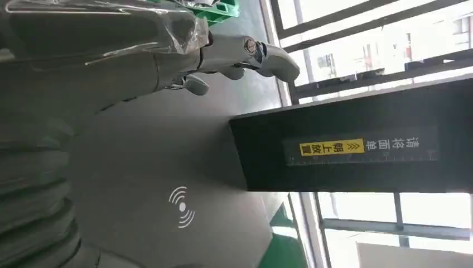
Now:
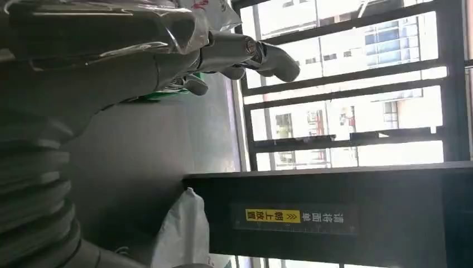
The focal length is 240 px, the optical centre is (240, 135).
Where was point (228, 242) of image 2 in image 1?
[284, 180]
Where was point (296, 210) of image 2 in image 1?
[358, 138]
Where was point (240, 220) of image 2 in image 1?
[294, 156]
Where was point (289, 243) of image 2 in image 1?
[351, 175]
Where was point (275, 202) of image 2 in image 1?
[332, 134]
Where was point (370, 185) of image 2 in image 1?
[459, 97]
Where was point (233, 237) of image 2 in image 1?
[289, 174]
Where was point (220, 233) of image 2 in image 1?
[274, 171]
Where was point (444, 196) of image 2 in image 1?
out of view
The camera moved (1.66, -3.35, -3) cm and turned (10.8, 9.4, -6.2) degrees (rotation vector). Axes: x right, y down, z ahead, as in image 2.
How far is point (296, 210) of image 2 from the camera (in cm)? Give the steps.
Match in image 1: (358, 138)
Lens distortion: small
With the camera's turn undone = (358, 138) rotated by (-10.8, -9.4, 6.2) degrees = (311, 193)
Parallax in y = 193 - 210 = -17 px
Pixels from centre = 193 - 135 = 58 px
Depth = (focal length · move down - pixels from centre · move ahead) / parallax = (240 · (-3.35) - 58 · (-3)) / (-17) = (-804 - (-174)) / (-17) = -630 / (-17) = 37.1 cm
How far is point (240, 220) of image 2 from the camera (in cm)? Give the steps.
Match in image 1: (294, 156)
Lens distortion: small
With the camera's turn undone = (294, 156) rotated by (-10.8, -9.4, 6.2) degrees = (250, 206)
Parallax in y = 206 - 220 = -14 px
Pixels from centre = 206 - 135 = 71 px
Depth = (focal length · move down - pixels from centre · move ahead) / parallax = (240 · (-3.35) - 71 · (-3)) / (-14) = (-804 - (-213)) / (-14) = -591 / (-14) = 42.2 cm
